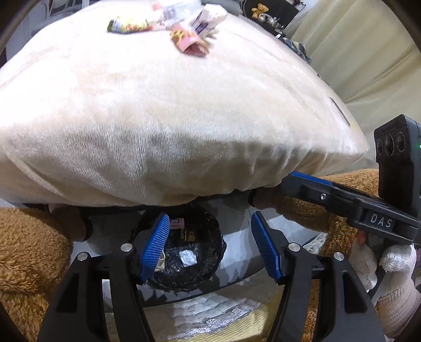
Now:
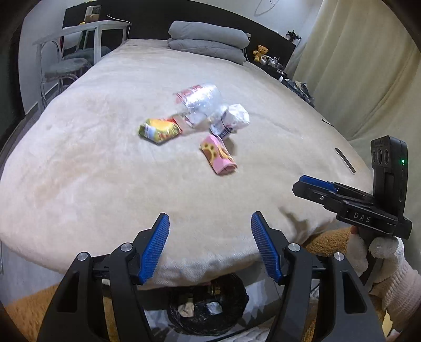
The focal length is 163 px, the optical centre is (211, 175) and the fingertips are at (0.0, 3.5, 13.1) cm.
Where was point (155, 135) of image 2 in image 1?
[122, 26]
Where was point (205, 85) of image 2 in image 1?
out of view
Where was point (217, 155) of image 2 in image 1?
[185, 36]
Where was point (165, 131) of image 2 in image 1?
[133, 24]
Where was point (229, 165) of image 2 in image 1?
[196, 42]
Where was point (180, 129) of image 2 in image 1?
[150, 25]
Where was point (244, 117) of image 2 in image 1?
[220, 12]
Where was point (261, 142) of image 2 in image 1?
[243, 52]
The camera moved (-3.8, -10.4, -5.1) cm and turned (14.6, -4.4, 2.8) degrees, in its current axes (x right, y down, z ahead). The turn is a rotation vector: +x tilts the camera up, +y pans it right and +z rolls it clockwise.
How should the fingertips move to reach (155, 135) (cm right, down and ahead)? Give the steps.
Same point in image 1: (122, 26)
Lens distortion: too large to triangulate
Depth ≈ 23.5 cm
Right of the camera ≈ -8.6 cm
Down from the camera ≈ -6.3 cm
From the fingertips = (right, down, depth) − fingertips = (-8.6, -6.3, 23.5) − (0.0, 3.5, 13.1) = (-8.6, -9.8, 10.4) cm
Between the fingers? no
